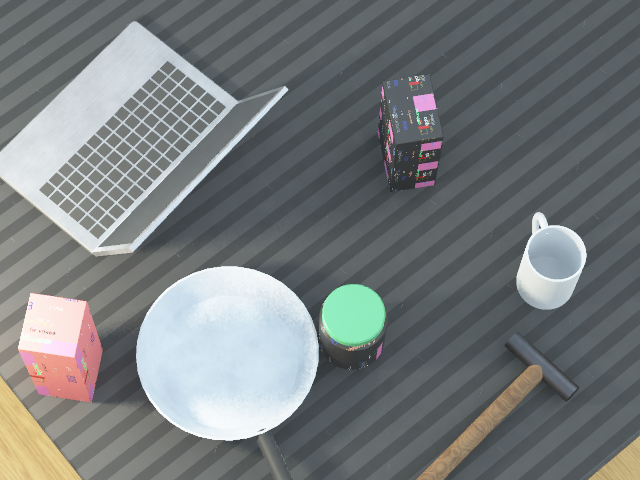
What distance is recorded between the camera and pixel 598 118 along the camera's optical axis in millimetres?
2529

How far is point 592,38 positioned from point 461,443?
64.3 cm

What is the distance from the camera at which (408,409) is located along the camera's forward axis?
2369mm

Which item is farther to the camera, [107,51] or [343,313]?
[107,51]

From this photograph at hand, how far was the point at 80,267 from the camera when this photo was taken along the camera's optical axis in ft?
7.995

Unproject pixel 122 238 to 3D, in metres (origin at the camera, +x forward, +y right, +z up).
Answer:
(2.341, -0.259, 0.002)

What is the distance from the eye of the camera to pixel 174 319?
2.405 metres

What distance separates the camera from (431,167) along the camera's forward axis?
2427mm

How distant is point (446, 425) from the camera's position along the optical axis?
7.749ft

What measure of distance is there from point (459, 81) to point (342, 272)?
0.336 m

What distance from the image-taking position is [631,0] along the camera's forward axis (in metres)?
2.599

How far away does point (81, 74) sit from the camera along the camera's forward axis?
2531 millimetres

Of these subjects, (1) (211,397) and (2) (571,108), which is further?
(2) (571,108)

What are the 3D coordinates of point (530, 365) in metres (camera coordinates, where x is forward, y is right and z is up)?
(2.373, 0.279, -0.167)

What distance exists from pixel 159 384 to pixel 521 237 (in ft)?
1.757

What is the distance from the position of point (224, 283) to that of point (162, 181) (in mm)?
172
